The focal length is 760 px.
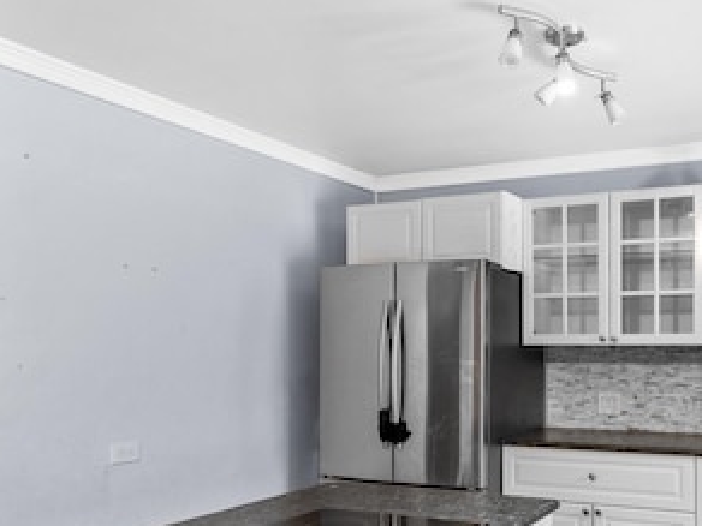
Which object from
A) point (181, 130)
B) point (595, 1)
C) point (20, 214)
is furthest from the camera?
point (181, 130)

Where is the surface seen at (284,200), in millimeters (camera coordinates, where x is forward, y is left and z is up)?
(3987, 311, 297)

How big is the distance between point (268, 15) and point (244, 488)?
211cm

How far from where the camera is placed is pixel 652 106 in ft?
10.4

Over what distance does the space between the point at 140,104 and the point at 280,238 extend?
0.95m

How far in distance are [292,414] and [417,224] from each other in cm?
117

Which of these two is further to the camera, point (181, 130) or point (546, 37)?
point (181, 130)

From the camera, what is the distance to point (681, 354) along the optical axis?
143 inches

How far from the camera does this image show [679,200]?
3.49 meters

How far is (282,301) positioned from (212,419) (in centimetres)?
73

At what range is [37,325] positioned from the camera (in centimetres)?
284

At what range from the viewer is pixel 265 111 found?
3.49 meters

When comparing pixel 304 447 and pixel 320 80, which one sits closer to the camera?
pixel 320 80

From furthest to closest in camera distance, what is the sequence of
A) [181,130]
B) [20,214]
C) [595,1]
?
[181,130], [20,214], [595,1]

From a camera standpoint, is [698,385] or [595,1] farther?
[698,385]

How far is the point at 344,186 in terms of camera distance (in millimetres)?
4442

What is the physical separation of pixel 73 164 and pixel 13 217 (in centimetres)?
33

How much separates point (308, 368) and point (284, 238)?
2.23ft

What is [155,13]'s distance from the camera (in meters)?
2.56

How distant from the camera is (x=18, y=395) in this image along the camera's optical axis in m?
2.75

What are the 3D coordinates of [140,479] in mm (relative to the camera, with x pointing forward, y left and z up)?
(3100, 828, -878)

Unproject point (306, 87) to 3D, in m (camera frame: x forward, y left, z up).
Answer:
(3.14, 0.15, 0.67)

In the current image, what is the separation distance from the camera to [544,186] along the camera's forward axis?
4.13 m
